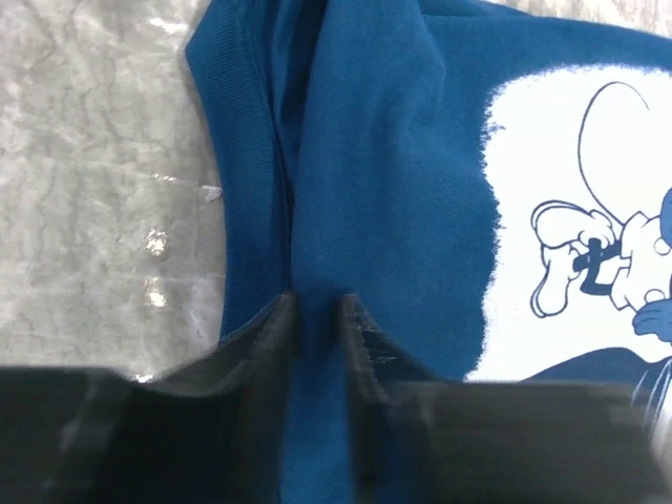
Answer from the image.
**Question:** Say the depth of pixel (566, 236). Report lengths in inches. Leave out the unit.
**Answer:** 6.3

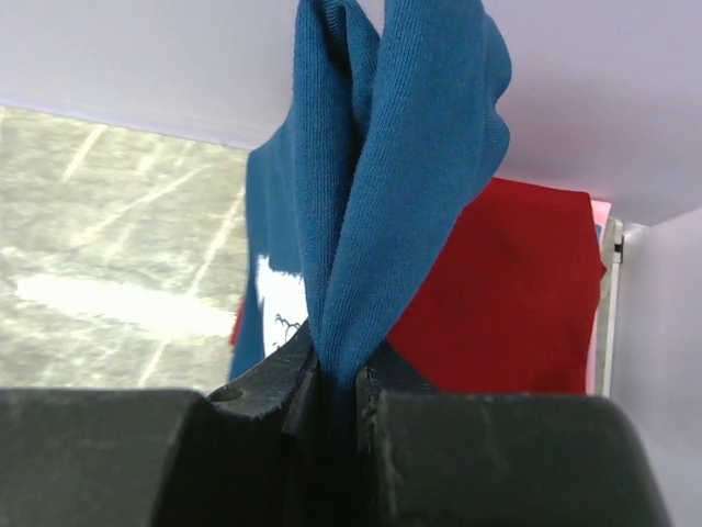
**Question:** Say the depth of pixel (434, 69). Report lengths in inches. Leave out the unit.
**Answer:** 3.9

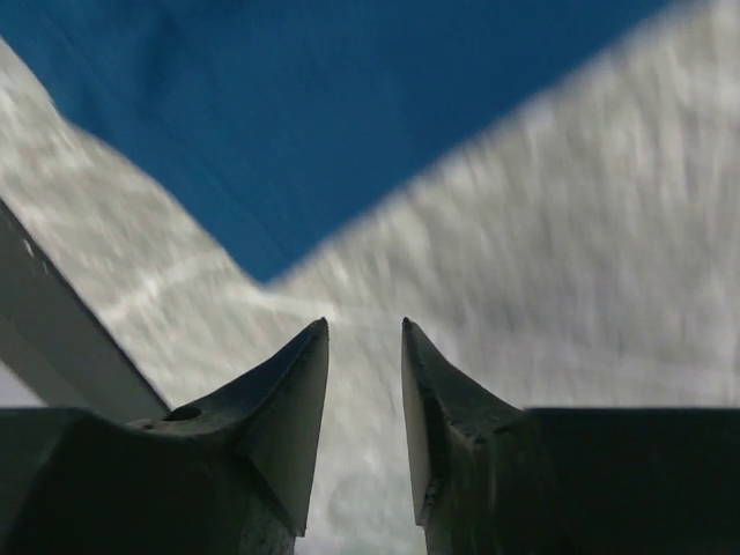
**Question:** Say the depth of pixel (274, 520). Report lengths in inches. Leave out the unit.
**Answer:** 3.2

